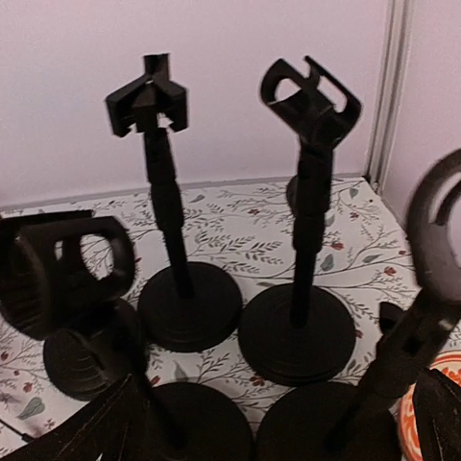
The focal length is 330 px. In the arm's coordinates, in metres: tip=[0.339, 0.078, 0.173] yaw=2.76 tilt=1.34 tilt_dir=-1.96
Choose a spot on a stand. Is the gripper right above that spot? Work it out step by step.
Stand: at (189, 306)
Spot straight below the gripper: below the image
Offset right in the image: about -0.080 m
Offset up in the image: about 0.151 m
Image right, in the arm's axes = (cos(yaw), sin(yaw)) = (cos(2.76), sin(2.76)) = (-0.928, 0.372)
Image up, in the arm's axes = (-sin(yaw), cos(yaw)) = (-0.372, -0.928)
Move = offset right * image right + offset up * image up = -0.080 * (-0.928, 0.372) + 0.151 * (-0.372, -0.928) = (0.018, -0.170) m
New position = tip + move = (0.339, 0.078) + (0.018, -0.170) = (0.357, -0.092) m
Length of the move = sqrt(0.018^2 + (-0.170)^2) = 0.171 m
Lined up (within 0.02 m)? 0.171 >= 0.02, so no
